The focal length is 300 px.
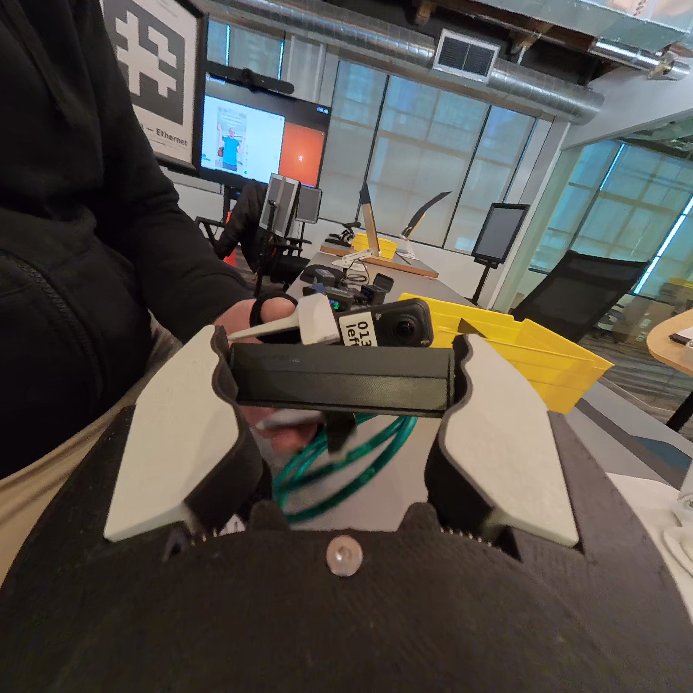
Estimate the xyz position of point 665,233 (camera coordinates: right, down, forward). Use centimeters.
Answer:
(497.2, -176.0, 478.5)

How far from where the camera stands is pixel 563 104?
3690 mm

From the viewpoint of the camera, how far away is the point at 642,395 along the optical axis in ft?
9.268

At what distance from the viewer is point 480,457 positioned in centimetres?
7.1

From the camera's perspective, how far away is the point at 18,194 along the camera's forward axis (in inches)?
7.97

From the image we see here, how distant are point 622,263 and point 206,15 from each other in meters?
1.411

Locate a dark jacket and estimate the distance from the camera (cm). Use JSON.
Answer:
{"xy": [63, 225], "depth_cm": 23.1}

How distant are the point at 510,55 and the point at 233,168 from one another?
371.3 centimetres

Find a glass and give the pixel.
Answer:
(689, 492)

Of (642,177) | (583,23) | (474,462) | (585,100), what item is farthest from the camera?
(642,177)

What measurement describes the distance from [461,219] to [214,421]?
5583 mm

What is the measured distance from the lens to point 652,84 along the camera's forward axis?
10.218 ft

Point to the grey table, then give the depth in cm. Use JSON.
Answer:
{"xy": [623, 457], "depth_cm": 41.7}

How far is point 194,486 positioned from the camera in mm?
62

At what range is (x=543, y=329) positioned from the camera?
58.2cm

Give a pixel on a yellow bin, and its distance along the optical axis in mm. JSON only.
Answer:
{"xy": [519, 353], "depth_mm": 427}

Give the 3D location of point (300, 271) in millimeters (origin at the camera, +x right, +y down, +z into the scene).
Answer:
(-375, -598, 2391)

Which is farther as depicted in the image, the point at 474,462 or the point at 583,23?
the point at 583,23

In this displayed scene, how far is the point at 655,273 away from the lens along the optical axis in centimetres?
485.2

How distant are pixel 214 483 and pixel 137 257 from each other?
38.4 cm

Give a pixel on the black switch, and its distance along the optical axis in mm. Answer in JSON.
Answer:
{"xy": [341, 383], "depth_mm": 113}

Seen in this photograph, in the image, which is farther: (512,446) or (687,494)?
(687,494)
